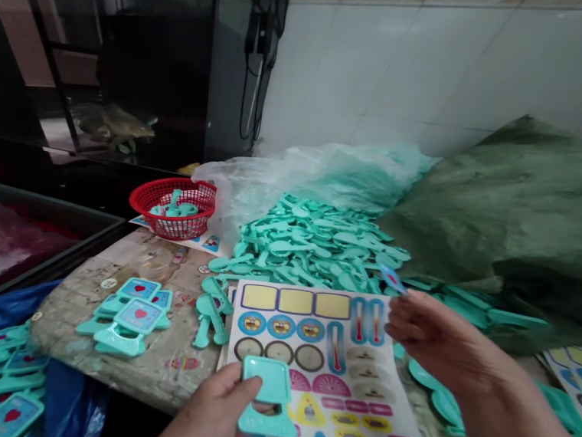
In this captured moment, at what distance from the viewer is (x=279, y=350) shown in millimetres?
318

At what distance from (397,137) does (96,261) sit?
1203 mm

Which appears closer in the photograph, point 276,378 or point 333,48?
point 276,378

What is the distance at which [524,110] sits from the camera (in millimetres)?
1653

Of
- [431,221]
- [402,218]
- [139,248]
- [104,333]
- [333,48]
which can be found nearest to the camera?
[104,333]

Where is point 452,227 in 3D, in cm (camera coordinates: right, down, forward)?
(27.8, 2.1, 53.4)

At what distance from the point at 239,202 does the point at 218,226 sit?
100 mm

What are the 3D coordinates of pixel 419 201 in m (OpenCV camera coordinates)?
(0.285, -0.055, 0.674)

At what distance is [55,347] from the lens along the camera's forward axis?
243 millimetres

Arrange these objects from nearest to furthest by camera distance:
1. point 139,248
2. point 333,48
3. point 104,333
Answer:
point 104,333
point 139,248
point 333,48

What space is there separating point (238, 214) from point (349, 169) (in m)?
0.341

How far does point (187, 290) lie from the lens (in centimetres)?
38.4

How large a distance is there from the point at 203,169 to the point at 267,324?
1.223 feet

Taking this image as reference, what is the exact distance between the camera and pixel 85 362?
243 millimetres

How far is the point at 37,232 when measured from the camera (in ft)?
2.186

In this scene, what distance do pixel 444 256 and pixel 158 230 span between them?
550mm

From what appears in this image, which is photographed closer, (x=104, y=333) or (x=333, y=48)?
(x=104, y=333)

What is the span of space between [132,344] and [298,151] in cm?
53.3

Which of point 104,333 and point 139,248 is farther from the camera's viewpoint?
point 139,248

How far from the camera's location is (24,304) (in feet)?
1.070

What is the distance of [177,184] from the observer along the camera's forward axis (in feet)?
1.647

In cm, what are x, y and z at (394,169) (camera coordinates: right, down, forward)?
(23.9, -16.4, 68.9)

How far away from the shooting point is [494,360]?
251 millimetres
